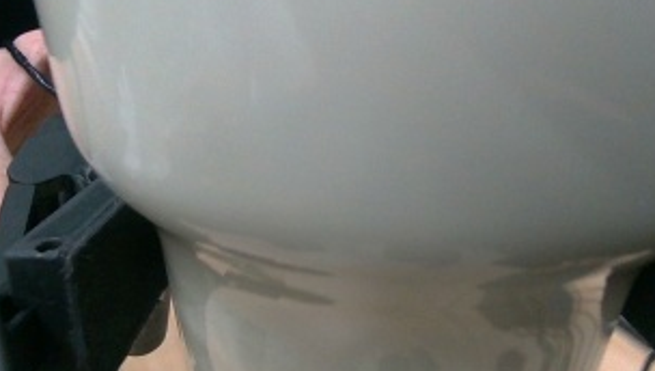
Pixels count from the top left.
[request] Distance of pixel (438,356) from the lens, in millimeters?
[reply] 65 mm
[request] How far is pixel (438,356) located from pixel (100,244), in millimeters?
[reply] 50 mm
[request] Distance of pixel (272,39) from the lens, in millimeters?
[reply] 44 mm
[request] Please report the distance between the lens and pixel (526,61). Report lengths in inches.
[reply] 1.7 in
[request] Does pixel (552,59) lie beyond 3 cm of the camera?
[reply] yes
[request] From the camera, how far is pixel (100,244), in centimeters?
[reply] 6.7 cm
